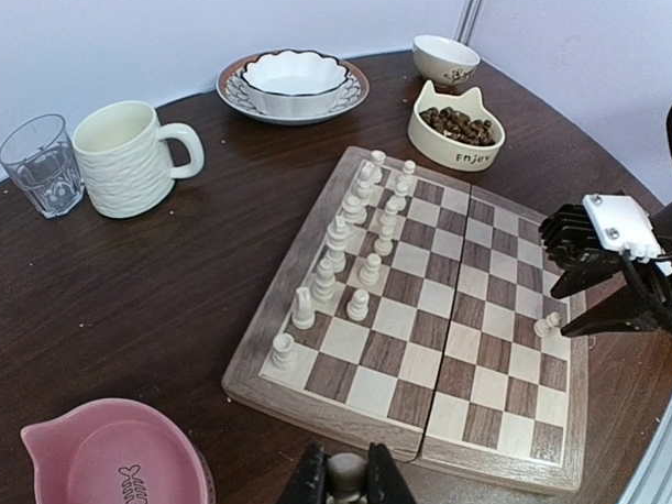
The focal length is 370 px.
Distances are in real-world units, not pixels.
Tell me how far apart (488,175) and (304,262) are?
283mm

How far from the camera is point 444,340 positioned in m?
0.27

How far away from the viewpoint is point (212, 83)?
51.7cm

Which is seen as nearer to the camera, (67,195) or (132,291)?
(132,291)

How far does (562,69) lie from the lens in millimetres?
610

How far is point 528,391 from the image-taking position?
0.823 feet

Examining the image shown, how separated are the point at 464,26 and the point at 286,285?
79.5 cm

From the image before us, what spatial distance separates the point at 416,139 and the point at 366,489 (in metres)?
0.43

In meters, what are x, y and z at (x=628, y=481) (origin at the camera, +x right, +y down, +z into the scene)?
(0.271, 0.210, 0.221)

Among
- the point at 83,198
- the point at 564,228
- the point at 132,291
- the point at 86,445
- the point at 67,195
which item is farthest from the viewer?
the point at 83,198

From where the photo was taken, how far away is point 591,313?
0.741 ft

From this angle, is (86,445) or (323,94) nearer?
(86,445)

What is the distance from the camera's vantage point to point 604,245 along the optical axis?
6.43 inches

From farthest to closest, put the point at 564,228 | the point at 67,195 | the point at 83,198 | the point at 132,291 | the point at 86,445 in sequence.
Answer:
the point at 83,198
the point at 67,195
the point at 132,291
the point at 86,445
the point at 564,228

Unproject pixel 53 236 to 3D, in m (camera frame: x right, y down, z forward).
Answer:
(-0.306, -0.020, 0.321)

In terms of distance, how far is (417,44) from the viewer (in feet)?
1.79

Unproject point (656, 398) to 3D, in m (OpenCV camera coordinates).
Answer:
(0.344, 0.154, 0.272)

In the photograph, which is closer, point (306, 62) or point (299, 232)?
point (299, 232)

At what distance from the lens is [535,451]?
0.726ft

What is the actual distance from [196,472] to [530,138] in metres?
0.61

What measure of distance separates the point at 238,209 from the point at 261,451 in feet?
0.75

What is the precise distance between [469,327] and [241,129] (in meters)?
0.36

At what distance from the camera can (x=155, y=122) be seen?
312 mm
